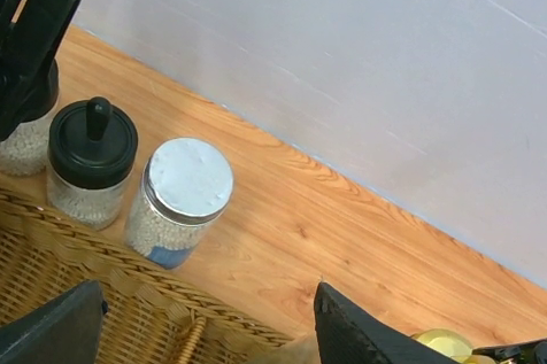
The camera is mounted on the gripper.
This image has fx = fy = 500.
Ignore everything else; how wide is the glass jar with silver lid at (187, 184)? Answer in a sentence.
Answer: The glass jar with silver lid at (187, 184) measures 2.0 in across.
